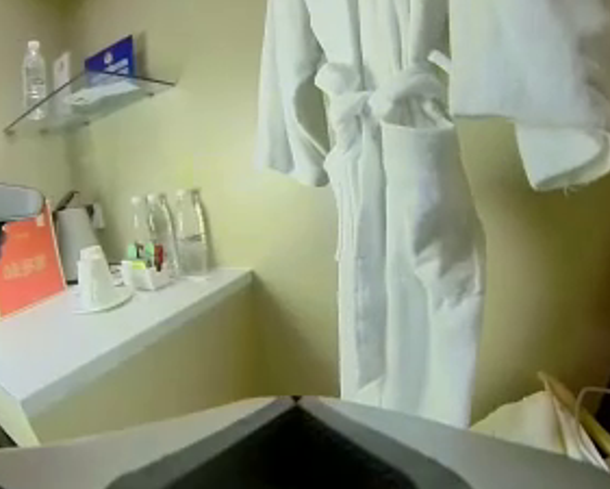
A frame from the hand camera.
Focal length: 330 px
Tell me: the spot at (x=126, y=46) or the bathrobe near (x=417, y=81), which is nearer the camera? the bathrobe near (x=417, y=81)
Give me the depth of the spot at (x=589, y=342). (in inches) about 20.9 inches
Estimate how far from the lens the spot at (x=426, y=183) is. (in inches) about 10.0 inches
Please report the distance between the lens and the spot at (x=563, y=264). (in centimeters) about 52.5 centimeters
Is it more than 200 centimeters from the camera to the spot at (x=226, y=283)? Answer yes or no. no
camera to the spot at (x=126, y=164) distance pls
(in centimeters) about 90.1 centimeters
